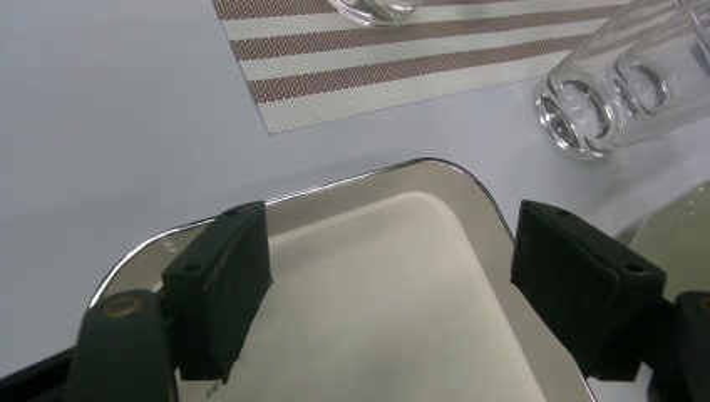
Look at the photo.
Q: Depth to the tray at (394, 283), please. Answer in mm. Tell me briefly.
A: In this image, the depth of the tray at (394, 283) is roughly 153mm.
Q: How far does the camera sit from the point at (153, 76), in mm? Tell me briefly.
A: The distance between the lens and the point at (153, 76) is 145mm.
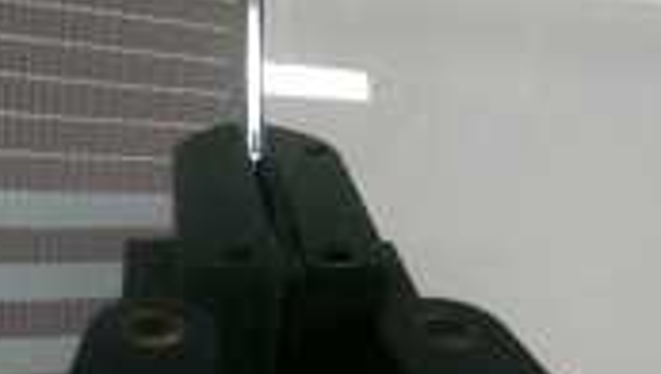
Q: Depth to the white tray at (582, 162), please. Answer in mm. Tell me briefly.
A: In this image, the depth of the white tray at (582, 162) is roughly 208mm.
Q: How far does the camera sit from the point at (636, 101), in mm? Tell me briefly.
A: The distance between the lens and the point at (636, 101) is 219mm.
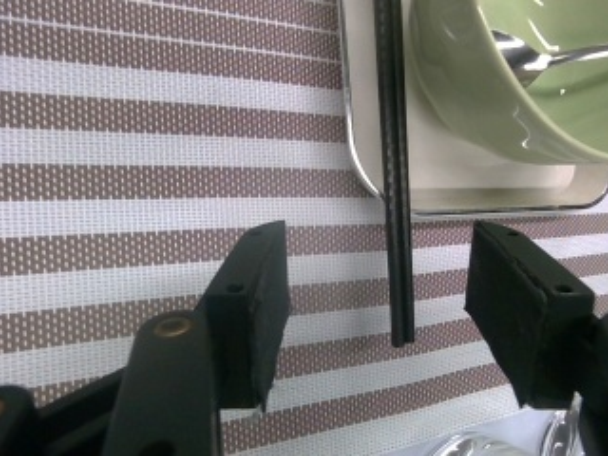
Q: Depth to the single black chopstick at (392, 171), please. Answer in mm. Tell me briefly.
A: In this image, the depth of the single black chopstick at (392, 171) is roughly 149mm.
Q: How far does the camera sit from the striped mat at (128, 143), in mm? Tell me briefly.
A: The distance between the lens and the striped mat at (128, 143) is 143mm.
